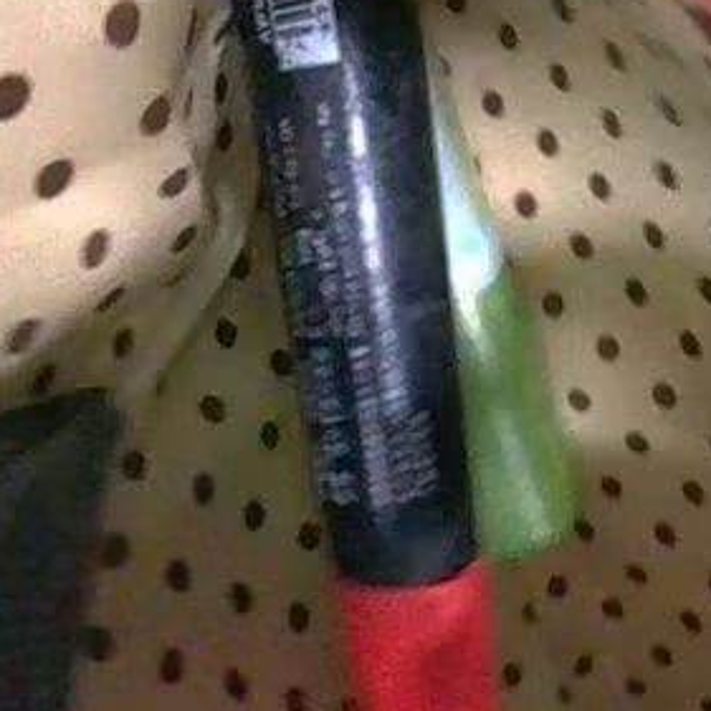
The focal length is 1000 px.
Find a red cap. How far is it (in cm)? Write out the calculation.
Pixel: (418, 659)
Endpoints: (359, 699), (492, 682)
Size in pixels = sqrt((492 - 359)**2 + (699 - 682)**2) = 134 px
True size ~ 1.7 cm
Distance from the camera = focal length * true size / size in pixels = 1000 * 1.7 / 134 = 12.7 cm
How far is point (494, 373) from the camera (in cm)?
12.6
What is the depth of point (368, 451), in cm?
11.7
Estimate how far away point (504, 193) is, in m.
0.128
